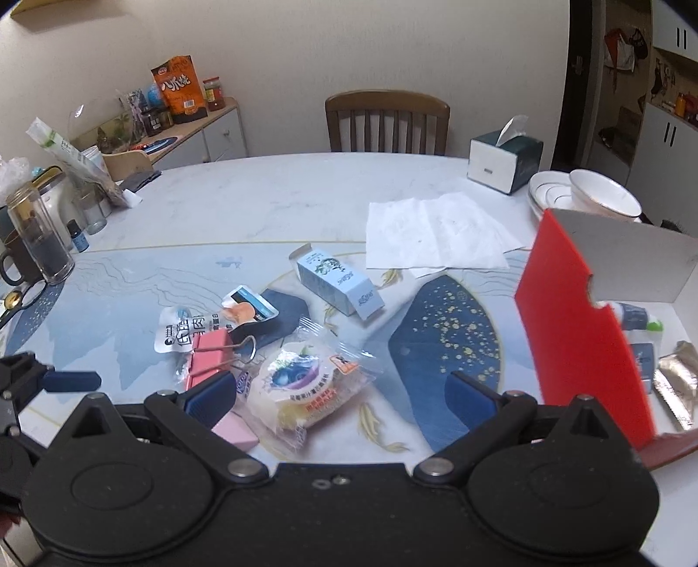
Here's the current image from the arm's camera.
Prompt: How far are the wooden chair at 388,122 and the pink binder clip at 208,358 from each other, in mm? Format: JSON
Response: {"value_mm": 1142}

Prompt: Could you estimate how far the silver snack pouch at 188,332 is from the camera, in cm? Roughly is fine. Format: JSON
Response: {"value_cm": 26}

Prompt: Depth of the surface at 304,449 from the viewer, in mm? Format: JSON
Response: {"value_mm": 219}

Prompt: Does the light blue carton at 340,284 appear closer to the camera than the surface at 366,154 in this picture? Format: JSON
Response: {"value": true}

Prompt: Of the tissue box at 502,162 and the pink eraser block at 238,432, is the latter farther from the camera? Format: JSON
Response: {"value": false}

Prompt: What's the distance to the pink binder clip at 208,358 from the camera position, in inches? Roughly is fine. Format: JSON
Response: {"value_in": 9}

